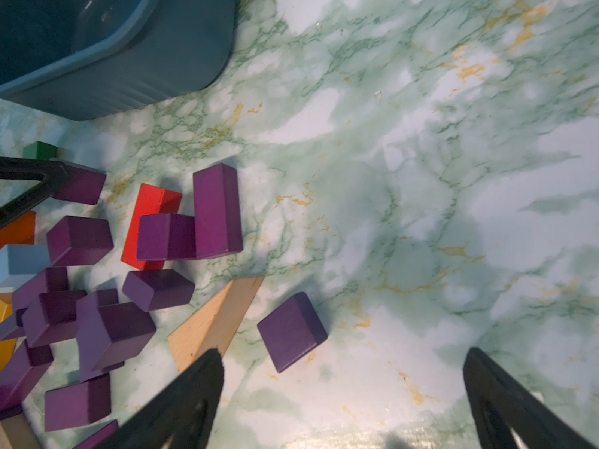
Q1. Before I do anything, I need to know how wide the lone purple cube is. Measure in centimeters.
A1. 3.4 centimetres

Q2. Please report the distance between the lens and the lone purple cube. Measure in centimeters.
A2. 14.0 centimetres

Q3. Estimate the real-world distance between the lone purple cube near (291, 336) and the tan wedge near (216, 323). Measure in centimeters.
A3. 4.5 centimetres

